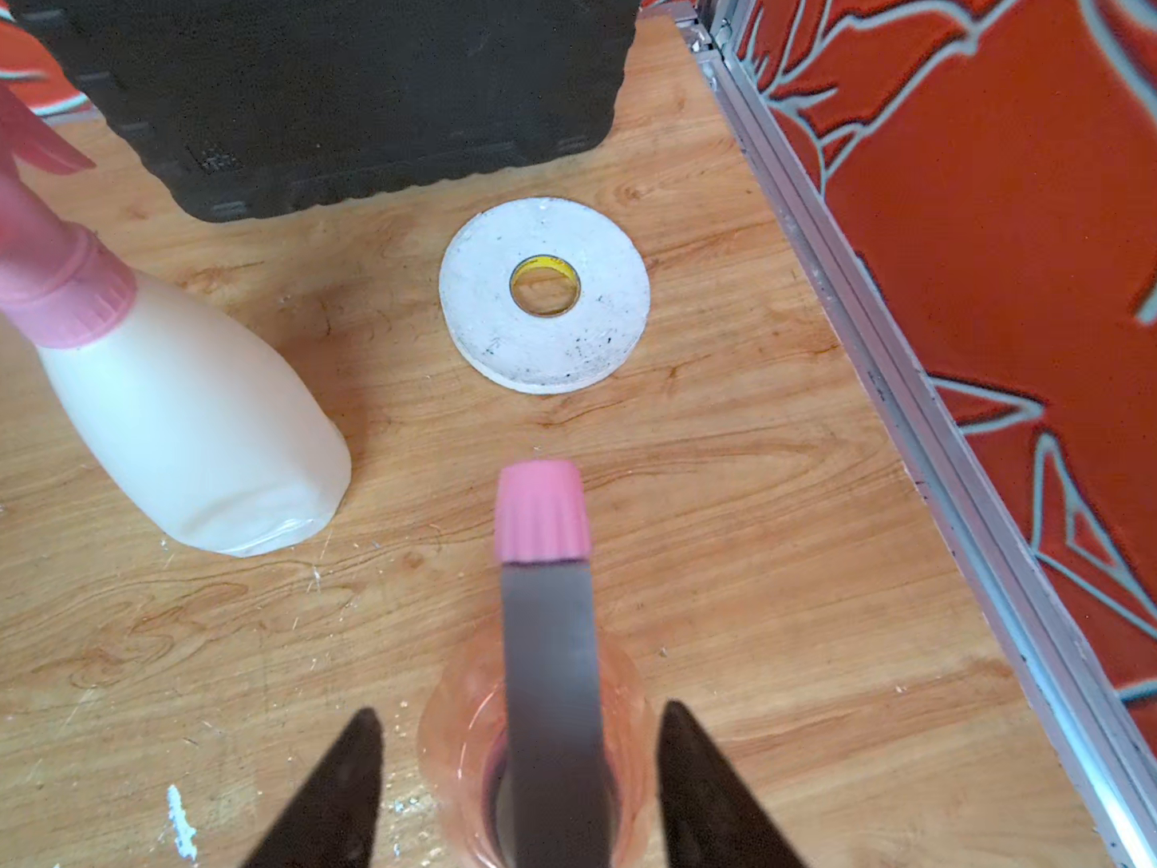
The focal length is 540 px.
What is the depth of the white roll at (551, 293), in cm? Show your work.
Actual span ≈ 12.0 cm
Edges: (445, 318), (645, 271)
Apparent span = √((645 − 445)² + (318 − 271)²) = 205 px
Depth = focal length × actual span / apparent span = 540 × 12.0 / 205 = 31.6 cm
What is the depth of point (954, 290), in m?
0.318
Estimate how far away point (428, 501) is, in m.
0.277
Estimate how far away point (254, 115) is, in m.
0.264
